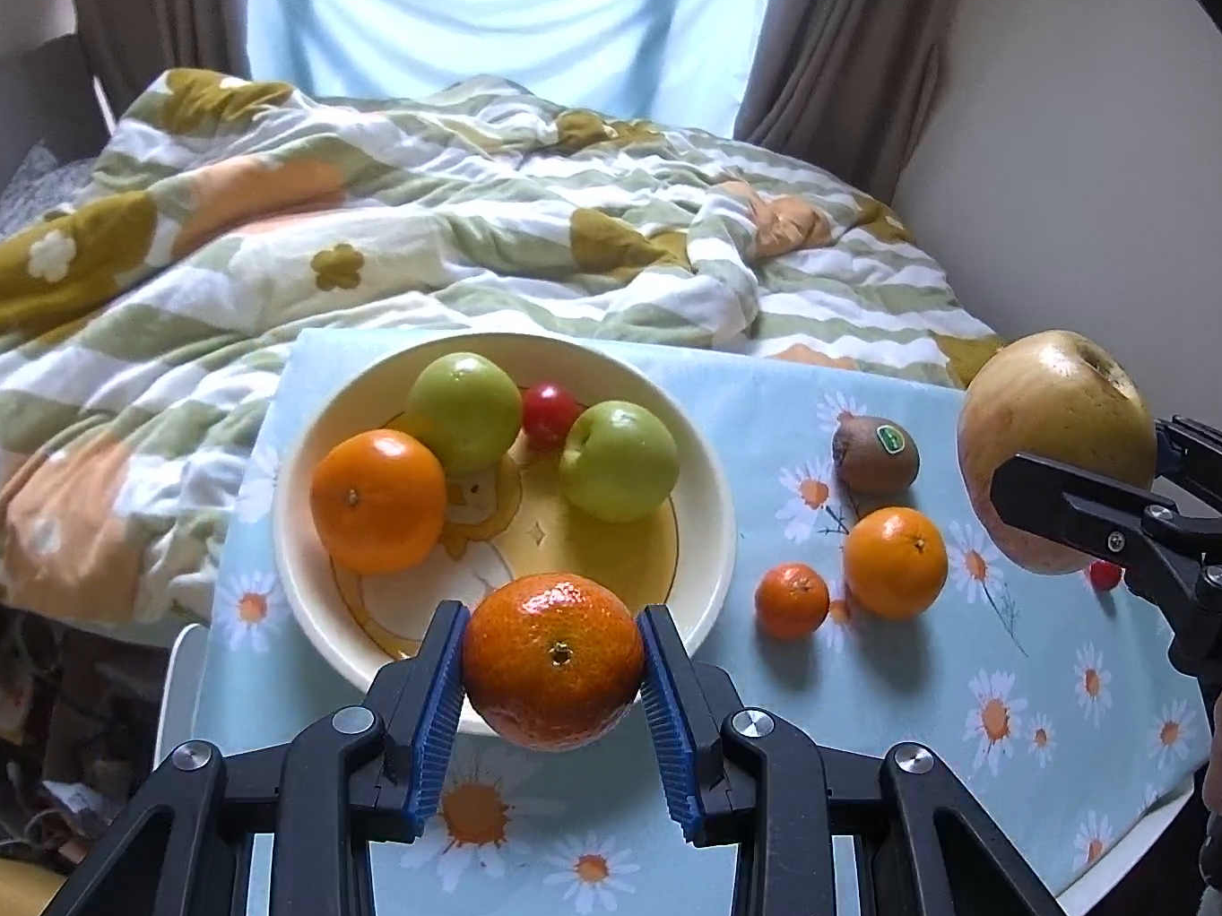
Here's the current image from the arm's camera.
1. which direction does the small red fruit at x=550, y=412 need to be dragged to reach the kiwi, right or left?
Right
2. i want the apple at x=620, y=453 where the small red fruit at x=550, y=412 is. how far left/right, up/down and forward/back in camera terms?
Left by 1.1 inches, then up by 0.8 inches, then forward by 1.5 inches
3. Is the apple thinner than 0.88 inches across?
No
